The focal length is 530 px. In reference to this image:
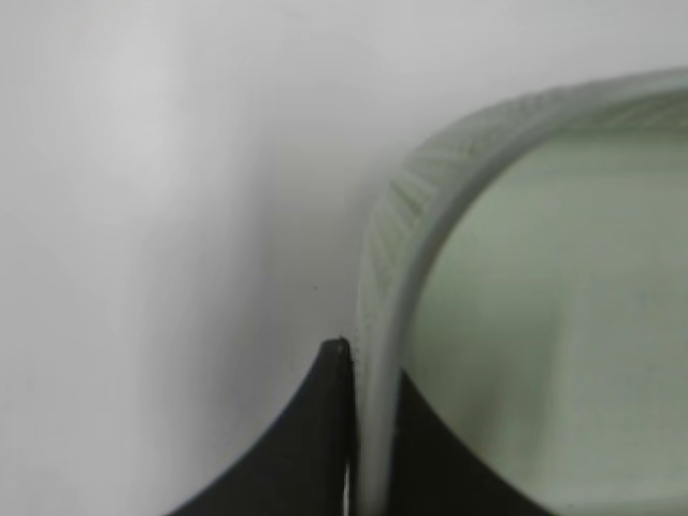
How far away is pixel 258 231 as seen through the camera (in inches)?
9.39

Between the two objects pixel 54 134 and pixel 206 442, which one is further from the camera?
pixel 206 442

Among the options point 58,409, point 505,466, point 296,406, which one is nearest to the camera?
point 296,406

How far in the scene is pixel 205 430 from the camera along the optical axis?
0.256 meters

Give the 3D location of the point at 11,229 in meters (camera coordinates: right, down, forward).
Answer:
(-0.136, -0.006, 0.216)

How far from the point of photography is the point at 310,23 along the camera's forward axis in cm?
22.2

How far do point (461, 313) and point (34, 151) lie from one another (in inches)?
6.92

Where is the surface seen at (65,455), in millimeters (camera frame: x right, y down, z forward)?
(-129, 97, 244)

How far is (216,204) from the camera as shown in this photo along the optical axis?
0.231 m

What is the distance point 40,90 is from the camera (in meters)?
0.206

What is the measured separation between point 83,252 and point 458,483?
20.2 centimetres

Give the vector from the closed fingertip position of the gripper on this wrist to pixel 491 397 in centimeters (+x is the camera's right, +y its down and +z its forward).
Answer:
(4.5, 1.8, 5.3)

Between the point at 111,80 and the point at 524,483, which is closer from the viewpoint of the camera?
the point at 524,483

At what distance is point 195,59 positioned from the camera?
0.707 feet

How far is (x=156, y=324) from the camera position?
0.783ft

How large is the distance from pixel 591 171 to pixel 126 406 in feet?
0.716

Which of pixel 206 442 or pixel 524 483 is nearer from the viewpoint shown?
pixel 524 483

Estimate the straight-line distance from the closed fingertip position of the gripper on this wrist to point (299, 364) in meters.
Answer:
0.144

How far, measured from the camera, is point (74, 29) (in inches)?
8.02

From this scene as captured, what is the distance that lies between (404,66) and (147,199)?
12.6cm

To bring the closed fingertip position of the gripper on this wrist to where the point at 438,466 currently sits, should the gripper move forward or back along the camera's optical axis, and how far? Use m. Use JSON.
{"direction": "back", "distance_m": 0.048}

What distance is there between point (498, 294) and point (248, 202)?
0.118 meters

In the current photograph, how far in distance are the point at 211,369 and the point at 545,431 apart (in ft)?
0.488

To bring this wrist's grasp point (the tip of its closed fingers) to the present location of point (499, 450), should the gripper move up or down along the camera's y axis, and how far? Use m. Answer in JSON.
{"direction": "down", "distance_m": 0.036}

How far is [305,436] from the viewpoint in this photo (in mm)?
80

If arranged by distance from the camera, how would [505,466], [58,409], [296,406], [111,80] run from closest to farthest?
[296,406]
[505,466]
[111,80]
[58,409]

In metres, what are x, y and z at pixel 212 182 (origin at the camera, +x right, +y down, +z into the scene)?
(-0.058, -0.026, 0.229)
